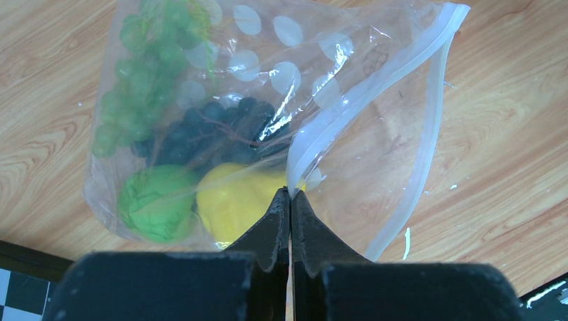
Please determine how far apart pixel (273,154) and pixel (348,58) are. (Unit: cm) 11.0 cm
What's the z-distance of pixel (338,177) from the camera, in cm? 29.4 cm
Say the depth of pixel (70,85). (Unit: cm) 29.5 cm
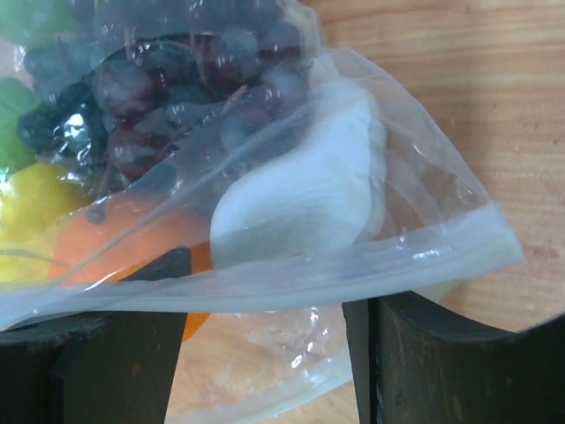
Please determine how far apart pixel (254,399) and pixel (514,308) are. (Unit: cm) 13.4 cm
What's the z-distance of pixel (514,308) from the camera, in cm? 14.4 cm
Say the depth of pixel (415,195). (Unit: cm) 14.8 cm
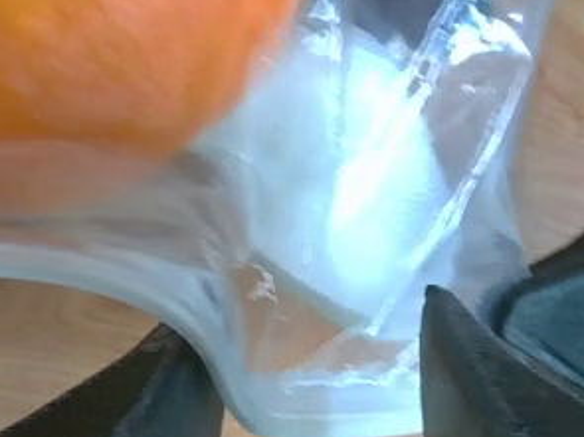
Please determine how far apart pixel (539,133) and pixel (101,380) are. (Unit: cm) 30.6 cm
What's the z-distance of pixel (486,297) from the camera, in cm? 20.0 cm
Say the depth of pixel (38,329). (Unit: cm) 16.3 cm
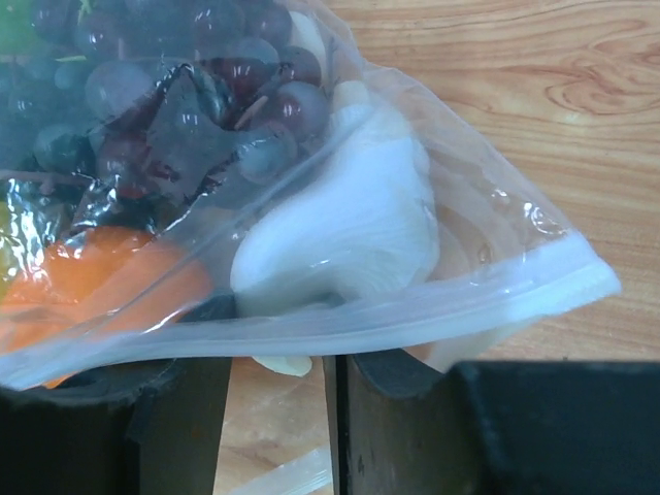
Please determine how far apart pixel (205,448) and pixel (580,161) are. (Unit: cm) 15.1 cm
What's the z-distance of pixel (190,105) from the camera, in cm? 13.9 cm
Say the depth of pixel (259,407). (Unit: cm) 18.0 cm
